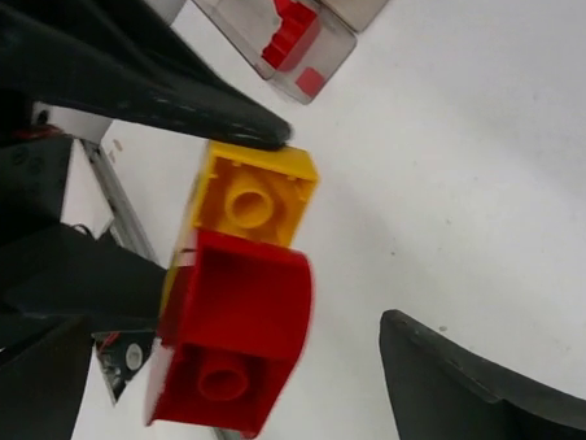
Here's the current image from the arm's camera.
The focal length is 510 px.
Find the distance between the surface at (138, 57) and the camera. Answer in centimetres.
13.6 cm.
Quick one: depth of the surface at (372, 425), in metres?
0.390 m.
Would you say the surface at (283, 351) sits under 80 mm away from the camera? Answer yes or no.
No.
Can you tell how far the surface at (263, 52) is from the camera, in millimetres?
523 mm.
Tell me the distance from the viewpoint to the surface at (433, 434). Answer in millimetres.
105 mm.
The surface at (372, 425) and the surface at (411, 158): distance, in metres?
0.211 m.
